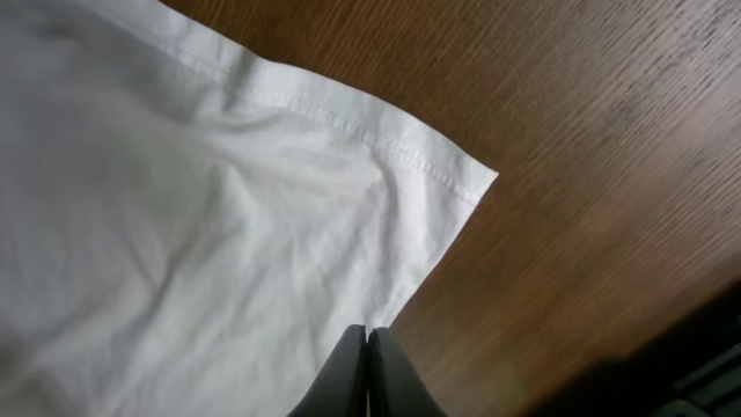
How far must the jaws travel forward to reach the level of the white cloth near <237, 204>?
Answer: Approx. 0.111 m
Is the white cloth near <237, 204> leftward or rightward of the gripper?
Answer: Left
